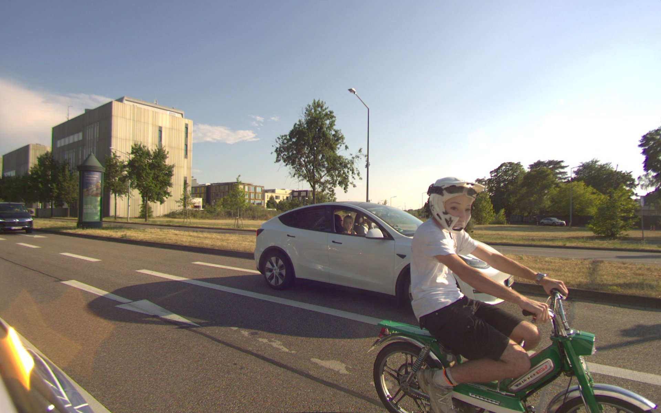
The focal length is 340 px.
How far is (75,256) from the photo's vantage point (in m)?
11.3

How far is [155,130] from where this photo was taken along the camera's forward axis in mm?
77300

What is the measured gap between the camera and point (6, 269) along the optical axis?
29.1 feet

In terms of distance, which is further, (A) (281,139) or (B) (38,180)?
(B) (38,180)

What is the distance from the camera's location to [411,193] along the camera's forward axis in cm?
232

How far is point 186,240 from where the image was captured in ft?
50.2

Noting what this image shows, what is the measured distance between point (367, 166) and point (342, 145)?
4.31 meters

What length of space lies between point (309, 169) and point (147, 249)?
17726 millimetres

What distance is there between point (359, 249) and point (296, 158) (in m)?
24.9

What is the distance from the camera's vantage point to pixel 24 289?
6.59m

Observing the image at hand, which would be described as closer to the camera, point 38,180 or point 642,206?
point 642,206

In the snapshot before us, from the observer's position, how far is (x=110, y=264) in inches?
375

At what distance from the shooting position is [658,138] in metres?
55.9

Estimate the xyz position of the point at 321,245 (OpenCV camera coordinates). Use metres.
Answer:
(-0.06, 0.65, 5.69)

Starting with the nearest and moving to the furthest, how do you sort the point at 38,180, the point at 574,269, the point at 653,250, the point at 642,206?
the point at 574,269
the point at 653,250
the point at 642,206
the point at 38,180

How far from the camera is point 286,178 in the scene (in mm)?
29714

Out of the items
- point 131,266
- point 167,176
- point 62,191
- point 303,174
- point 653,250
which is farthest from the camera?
point 62,191

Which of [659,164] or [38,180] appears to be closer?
[659,164]

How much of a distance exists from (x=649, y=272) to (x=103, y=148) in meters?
85.7

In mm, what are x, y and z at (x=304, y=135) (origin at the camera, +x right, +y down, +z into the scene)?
(-1672, -5397, 27342)

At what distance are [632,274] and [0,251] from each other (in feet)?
64.0

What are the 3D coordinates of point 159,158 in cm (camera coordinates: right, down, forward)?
(-2242, -618, 4635)

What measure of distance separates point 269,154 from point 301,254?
76.7 ft
